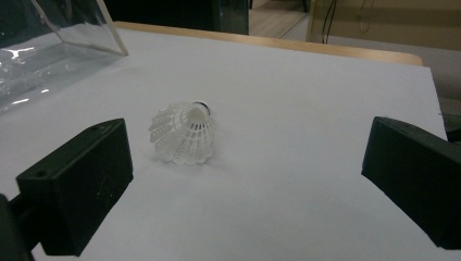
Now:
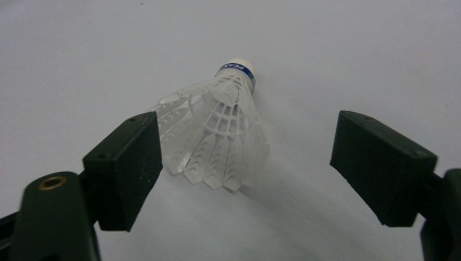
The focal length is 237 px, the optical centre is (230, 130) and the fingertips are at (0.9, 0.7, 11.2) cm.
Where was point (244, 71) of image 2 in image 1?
[203, 107]
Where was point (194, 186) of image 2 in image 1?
[179, 166]
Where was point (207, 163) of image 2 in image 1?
[186, 155]
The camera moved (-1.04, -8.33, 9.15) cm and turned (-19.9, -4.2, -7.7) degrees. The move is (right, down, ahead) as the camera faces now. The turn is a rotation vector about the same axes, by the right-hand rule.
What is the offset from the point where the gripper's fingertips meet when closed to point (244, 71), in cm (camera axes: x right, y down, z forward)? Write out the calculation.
Same point in image 1: (203, 107)
Lens distortion: small
With the camera's turn undone = (203, 107) rotated by (19.9, 4.2, 7.7) degrees = (228, 15)
Disparity in y = 15 - 71 = -56 px
Pixels from centre = 15 - 130 = -115 px
Depth = (focal length * move down - pixels from centre * move ahead) / disparity = (237 * (-8.33) - (-115) * 9.15) / (-56) = (-1974.21 - (-1052.25)) / (-56) = -921.96 / (-56) = 16.5 cm
Right of the camera = (x - centre x) * depth / focal length = (244 - 230) * 16.5 / 237 = 1.0 cm
Down from the camera = (y - centre y) * depth / focal length = (71 - 130) * 16.5 / 237 = -4.1 cm
From the fingertips = (right, down, depth) - fingertips = (1.0, -4.1, 16.5) - (0.9, 0.7, 11.2) = (0.1, -4.8, 5.3) cm
Between the fingers? no
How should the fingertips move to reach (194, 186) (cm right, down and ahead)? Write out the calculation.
Same point in image 1: (179, 166)
Lens distortion: small
With the camera's turn undone = (179, 166) rotated by (19.9, 4.2, 7.7) degrees = (198, 77)
Disparity in y = 77 - 186 = -109 px
Pixels from centre = 77 - 130 = -53 px
Depth = (focal length * move down - pixels from centre * move ahead) / disparity = (237 * (-8.33) - (-53) * 9.15) / (-109) = (-1974.21 - (-484.95)) / (-109) = -1489.26 / (-109) = 13.7 cm
Right of the camera = (x - centre x) * depth / focal length = (194 - 230) * 13.7 / 237 = -2.1 cm
Down from the camera = (y - centre y) * depth / focal length = (186 - 130) * 13.7 / 237 = 3.2 cm
From the fingertips = (right, down, depth) - fingertips = (-2.1, 3.2, 13.7) - (0.9, 0.7, 11.2) = (-3.0, 2.5, 2.5) cm
Between the fingers? no
